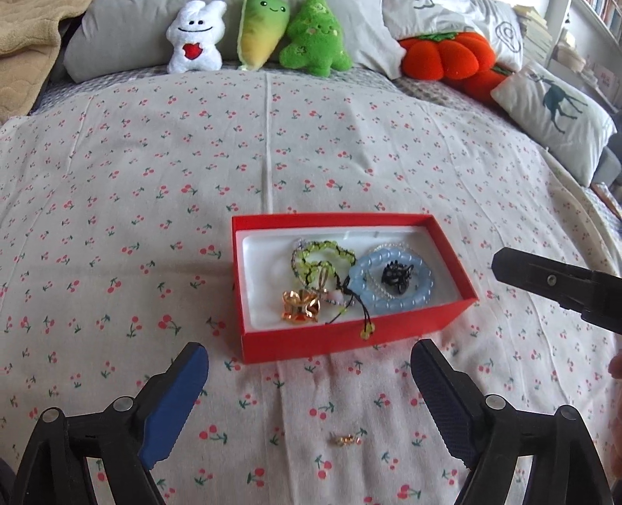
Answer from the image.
Question: camera to the surface at 338,326 distance pls
In centimetres, please. Format: JSON
Answer: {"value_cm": 16.7}

Question: Is the surface at 407,156 more remote from the camera than the surface at 348,225? Format: JSON
Answer: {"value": true}

Question: Order the surface at 126,192 and the surface at 413,128 by distance to the camera: which is closest? Format: JSON
Answer: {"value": "surface at 126,192"}

Question: distance camera the surface at 478,176
In centimetres, please. Format: JSON
Answer: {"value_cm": 41.5}

Question: What's the z-distance of the surface at 485,312 from the camera, in centimetres? Format: JSON
Answer: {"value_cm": 25.2}

